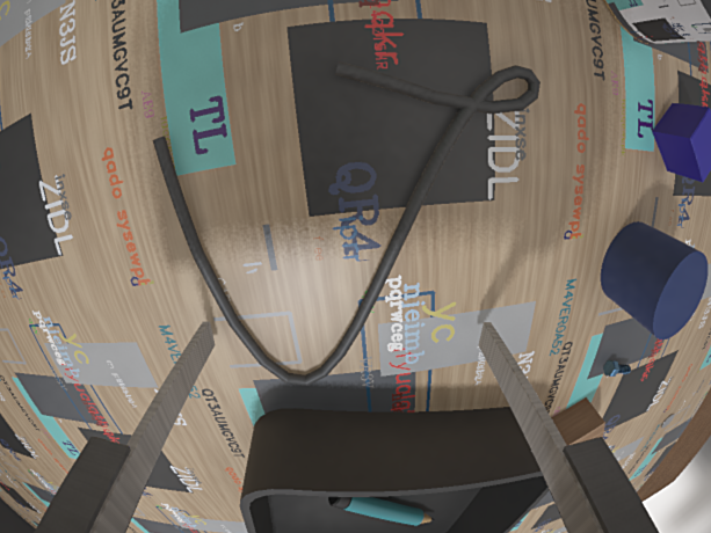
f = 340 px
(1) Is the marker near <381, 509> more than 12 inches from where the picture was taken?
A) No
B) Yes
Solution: A
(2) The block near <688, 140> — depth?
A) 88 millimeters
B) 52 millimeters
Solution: A
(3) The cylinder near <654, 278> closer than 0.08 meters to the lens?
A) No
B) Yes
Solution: A
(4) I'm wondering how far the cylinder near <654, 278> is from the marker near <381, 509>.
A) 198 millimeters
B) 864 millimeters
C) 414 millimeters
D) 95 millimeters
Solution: A
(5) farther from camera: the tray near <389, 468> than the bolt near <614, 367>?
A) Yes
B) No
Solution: B
